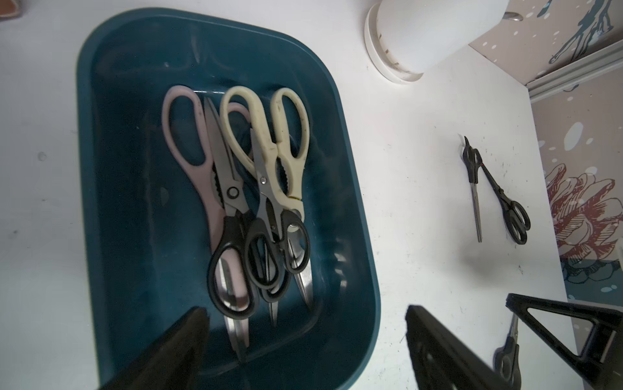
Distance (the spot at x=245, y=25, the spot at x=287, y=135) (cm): 8
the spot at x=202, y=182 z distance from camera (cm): 18
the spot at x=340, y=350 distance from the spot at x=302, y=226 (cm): 9
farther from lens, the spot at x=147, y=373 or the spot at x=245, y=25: spot at x=245, y=25
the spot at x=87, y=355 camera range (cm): 14
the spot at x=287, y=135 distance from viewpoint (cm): 20
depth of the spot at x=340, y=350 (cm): 17
